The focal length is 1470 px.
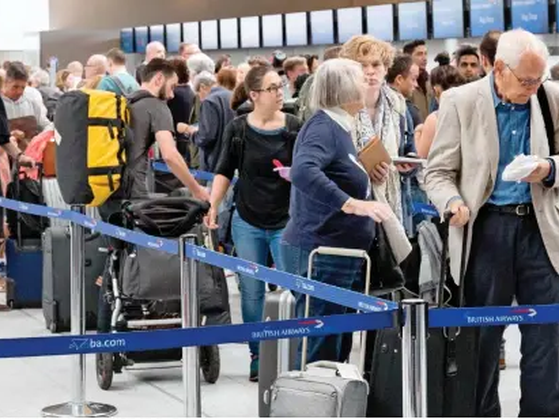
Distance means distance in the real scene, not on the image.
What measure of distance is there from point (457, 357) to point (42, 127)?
23.2 feet

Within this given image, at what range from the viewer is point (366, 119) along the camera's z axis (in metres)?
6.24

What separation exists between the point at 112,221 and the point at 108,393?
1099 millimetres

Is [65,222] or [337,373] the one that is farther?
[65,222]

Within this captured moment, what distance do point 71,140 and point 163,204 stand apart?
3.97 ft

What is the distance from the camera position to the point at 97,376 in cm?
712

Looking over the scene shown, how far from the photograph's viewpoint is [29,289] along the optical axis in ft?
31.2

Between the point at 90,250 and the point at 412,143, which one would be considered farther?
the point at 90,250

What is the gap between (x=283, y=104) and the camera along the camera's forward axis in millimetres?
7516

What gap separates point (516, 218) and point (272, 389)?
1.15m

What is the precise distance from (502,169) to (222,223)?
108 inches

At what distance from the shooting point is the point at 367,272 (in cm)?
563

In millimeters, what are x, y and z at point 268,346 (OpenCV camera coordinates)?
(-43, 537, 5759)

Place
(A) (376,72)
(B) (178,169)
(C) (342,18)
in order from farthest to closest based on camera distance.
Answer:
(C) (342,18) → (B) (178,169) → (A) (376,72)

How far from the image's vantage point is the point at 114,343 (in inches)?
157

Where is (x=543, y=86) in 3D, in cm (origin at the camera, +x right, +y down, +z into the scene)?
(95, -44, 524)

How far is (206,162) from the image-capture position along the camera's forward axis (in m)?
9.47

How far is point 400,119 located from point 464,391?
5.80ft

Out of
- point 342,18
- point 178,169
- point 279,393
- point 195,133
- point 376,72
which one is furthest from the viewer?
point 342,18

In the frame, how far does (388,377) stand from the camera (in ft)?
16.6

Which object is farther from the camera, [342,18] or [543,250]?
[342,18]

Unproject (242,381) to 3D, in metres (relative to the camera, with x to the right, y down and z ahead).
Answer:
(-0.18, 0.83, 7.09)

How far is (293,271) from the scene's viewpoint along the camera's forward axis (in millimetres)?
5936
